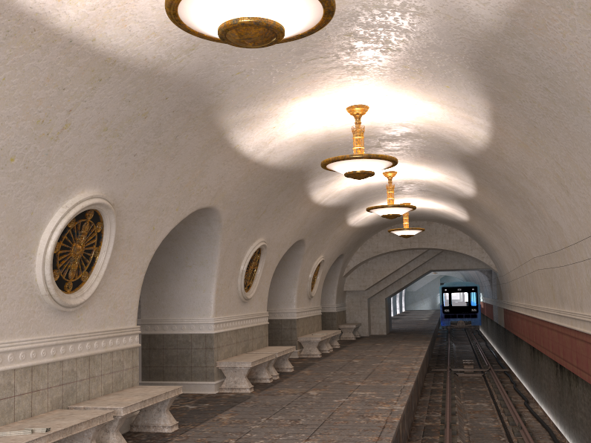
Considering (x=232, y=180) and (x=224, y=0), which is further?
(x=232, y=180)

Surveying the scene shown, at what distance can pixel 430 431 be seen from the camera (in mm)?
12163

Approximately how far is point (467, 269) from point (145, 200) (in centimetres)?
1952

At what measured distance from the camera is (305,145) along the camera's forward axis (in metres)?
9.98

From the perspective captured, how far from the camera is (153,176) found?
747 cm

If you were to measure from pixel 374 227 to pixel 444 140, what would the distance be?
11.7 m

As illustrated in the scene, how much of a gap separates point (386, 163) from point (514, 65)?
2.91 m

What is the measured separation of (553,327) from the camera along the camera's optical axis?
11723 millimetres

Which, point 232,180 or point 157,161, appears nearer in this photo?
point 157,161

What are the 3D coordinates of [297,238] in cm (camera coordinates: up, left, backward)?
(-38, -5, -1480)

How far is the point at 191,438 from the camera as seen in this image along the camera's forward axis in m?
7.29

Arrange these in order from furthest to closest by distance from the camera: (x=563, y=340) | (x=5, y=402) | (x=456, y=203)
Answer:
(x=456, y=203) > (x=563, y=340) > (x=5, y=402)

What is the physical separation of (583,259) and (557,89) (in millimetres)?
3602

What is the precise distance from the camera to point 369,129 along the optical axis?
32.5 feet

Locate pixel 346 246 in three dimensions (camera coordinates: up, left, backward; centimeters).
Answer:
(-78, -158, -2063)

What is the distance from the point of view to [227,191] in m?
9.56

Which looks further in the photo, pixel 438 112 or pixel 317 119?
pixel 317 119

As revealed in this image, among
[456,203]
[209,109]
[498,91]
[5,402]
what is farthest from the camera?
[456,203]

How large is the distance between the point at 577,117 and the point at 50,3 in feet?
13.9

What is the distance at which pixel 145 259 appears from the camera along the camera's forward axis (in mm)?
8190

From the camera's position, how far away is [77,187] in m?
6.30

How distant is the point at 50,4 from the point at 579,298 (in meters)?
7.71

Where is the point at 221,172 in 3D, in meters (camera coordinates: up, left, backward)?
(0.66, 1.00, -8.90)
